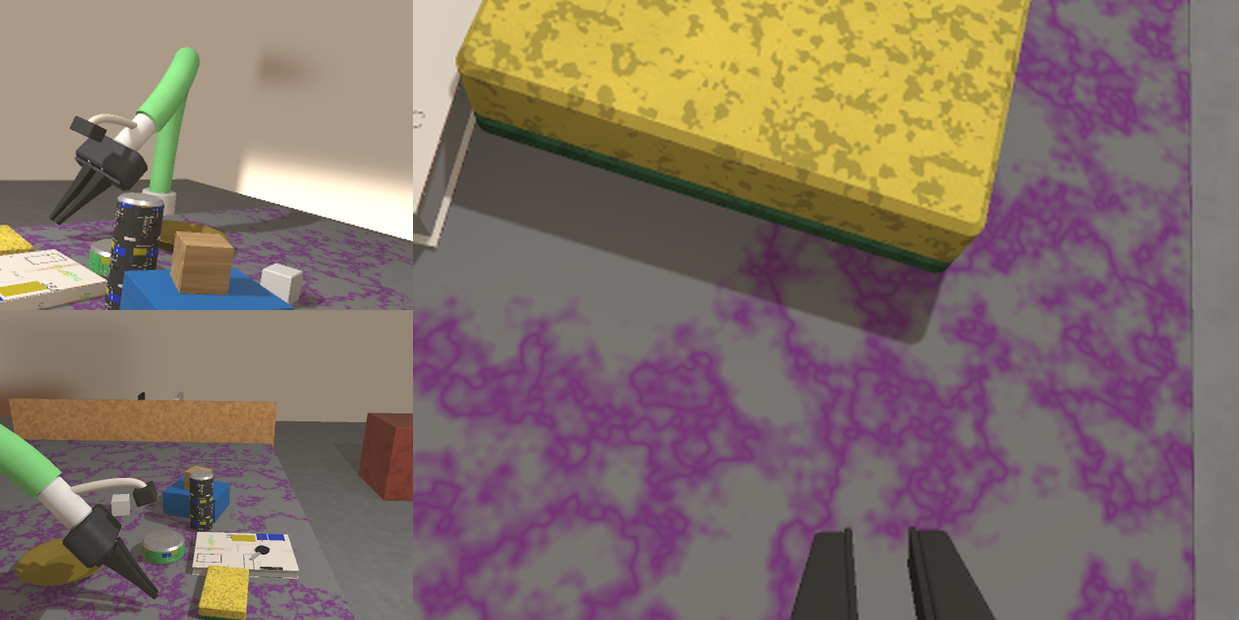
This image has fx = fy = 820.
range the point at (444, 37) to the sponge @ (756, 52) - 6.5 cm
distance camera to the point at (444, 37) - 17.2 cm
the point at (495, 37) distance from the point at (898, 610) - 14.4 cm
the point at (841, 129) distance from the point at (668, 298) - 5.3 cm
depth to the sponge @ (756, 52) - 17.8 cm
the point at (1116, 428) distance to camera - 19.4 cm
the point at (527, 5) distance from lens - 17.0 cm
